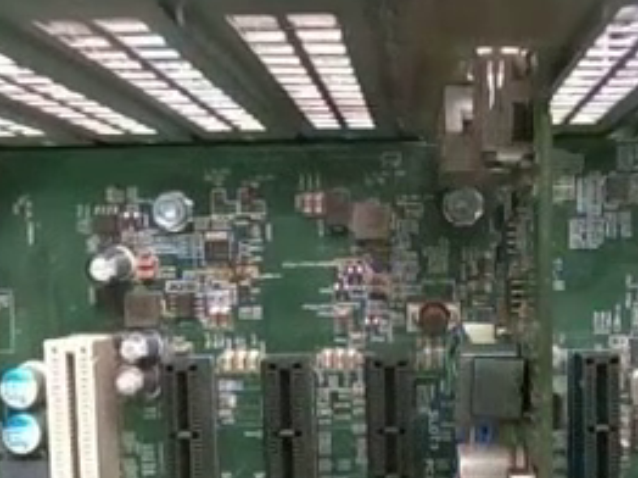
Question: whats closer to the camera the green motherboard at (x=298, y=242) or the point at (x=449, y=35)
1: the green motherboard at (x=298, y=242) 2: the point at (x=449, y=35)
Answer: 2: the point at (x=449, y=35)

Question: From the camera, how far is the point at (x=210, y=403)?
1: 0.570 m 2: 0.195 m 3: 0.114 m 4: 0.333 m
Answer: 2: 0.195 m

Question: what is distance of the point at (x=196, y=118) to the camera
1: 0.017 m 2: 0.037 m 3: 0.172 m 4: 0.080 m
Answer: 3: 0.172 m

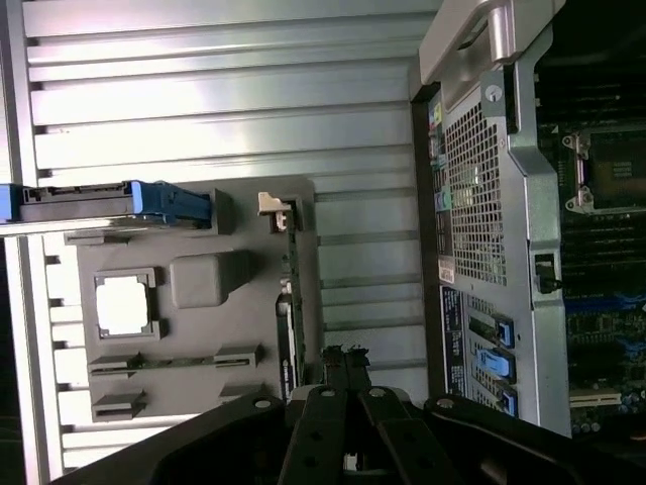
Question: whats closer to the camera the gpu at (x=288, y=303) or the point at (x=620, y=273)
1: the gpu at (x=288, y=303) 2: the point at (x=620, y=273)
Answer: 1: the gpu at (x=288, y=303)

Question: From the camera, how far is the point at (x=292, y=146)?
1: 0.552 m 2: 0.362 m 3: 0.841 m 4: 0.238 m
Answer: 2: 0.362 m

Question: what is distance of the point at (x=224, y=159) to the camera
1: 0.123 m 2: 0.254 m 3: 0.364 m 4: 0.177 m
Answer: 3: 0.364 m

